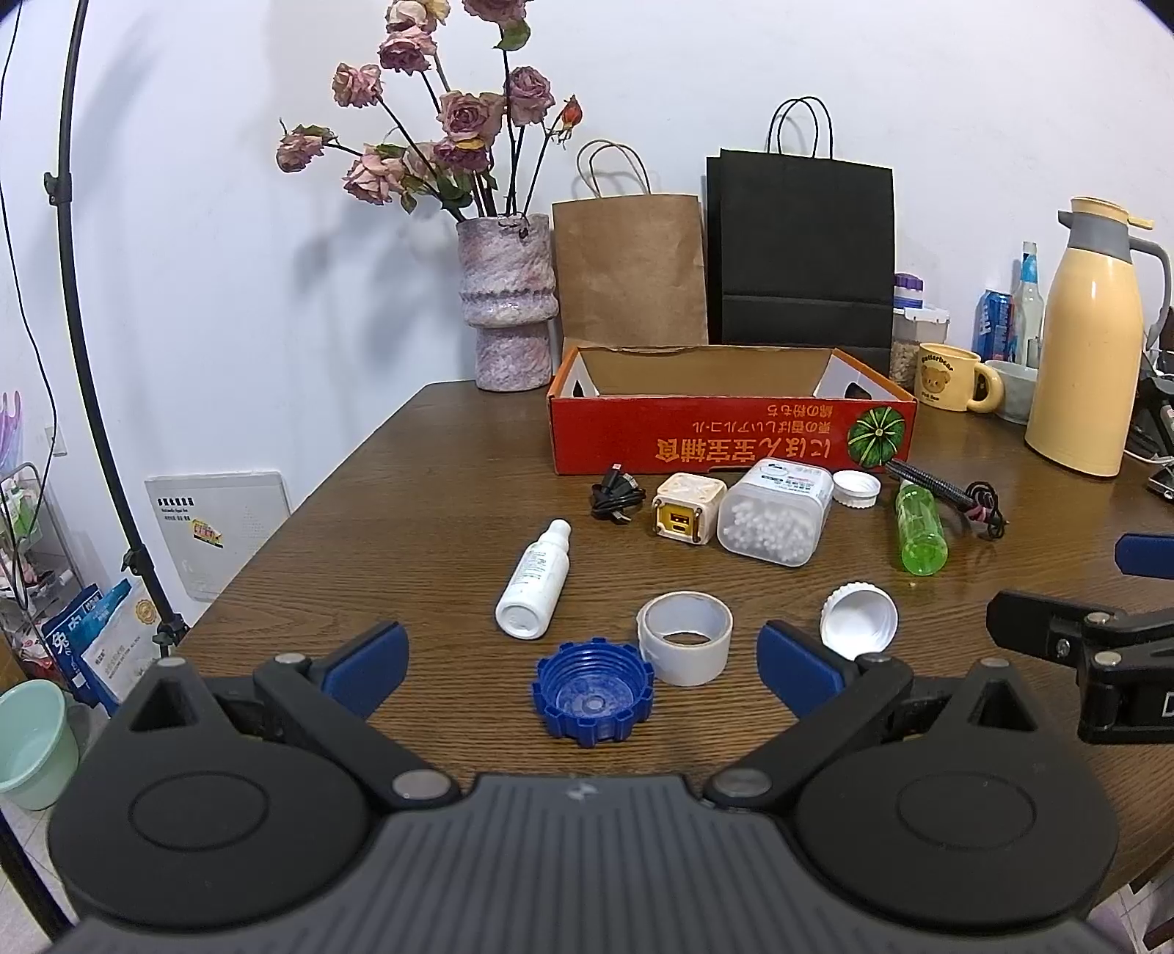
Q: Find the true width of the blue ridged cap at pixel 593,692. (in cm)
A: 5.3 centimeters
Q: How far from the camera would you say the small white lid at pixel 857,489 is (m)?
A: 0.398 meters
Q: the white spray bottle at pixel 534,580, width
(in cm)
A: 2.8 centimeters
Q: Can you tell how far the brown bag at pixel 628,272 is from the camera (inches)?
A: 28.1 inches
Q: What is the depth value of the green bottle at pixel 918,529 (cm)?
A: 31.5 centimeters
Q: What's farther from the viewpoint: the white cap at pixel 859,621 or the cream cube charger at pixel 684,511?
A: the cream cube charger
